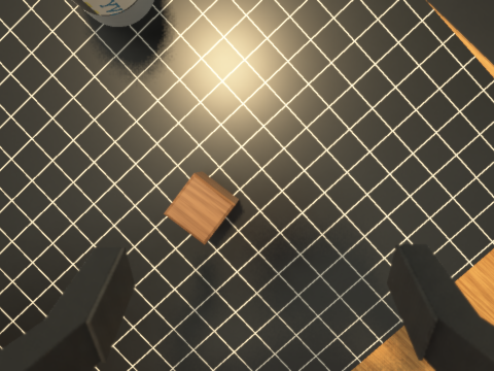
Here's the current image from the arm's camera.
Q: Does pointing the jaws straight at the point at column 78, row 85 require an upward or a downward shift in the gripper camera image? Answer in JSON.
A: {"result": "up"}
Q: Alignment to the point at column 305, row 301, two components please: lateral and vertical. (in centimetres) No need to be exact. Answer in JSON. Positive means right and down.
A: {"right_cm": 3, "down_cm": 9}
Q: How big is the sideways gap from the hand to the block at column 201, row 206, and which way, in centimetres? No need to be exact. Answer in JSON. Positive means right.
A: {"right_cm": -3}
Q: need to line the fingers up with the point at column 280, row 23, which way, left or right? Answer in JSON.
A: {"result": "right"}
